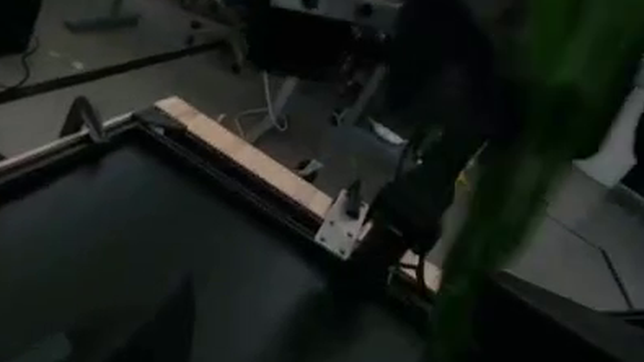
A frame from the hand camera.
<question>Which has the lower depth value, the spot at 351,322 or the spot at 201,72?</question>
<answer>spot at 351,322</answer>
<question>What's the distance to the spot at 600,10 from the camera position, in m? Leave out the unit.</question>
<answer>0.11</answer>
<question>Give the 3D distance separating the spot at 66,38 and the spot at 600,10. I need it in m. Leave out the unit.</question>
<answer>3.13</answer>
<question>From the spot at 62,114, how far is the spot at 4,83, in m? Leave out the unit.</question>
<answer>0.27</answer>
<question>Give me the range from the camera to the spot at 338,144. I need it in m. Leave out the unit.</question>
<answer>3.40</answer>
